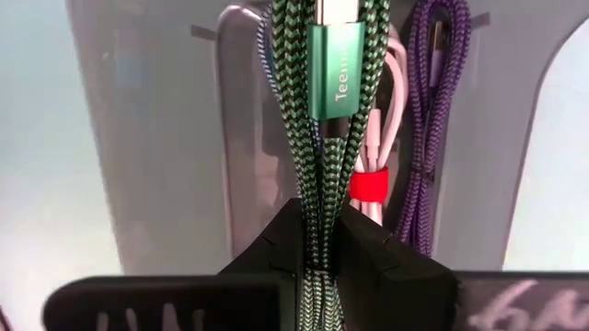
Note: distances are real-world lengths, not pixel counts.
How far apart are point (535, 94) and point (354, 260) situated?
0.13 m

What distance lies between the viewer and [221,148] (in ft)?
0.57

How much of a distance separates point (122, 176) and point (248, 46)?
115 millimetres

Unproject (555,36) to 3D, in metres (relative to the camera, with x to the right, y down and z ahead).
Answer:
(0.117, -0.056, 0.131)

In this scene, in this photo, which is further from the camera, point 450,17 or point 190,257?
point 190,257

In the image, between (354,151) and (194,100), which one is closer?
(354,151)

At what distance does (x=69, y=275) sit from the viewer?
22.2 cm

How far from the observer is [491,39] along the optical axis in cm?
13.4

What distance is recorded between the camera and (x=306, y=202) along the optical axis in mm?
85

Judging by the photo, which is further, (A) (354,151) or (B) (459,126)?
(B) (459,126)

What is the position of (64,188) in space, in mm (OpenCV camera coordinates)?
(-152, 17, 200)

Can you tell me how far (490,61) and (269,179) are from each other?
0.408 ft

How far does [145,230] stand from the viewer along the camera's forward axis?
19.8 centimetres

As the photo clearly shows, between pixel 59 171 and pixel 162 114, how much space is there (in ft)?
0.29

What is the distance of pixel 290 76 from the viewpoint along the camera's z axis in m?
0.08

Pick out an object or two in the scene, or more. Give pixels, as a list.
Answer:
- red tie (369, 188)
- dark purple-navy cable (428, 119)
- bluish strand (264, 64)

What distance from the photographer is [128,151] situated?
0.602 feet

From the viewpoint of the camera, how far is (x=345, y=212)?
8.9 centimetres
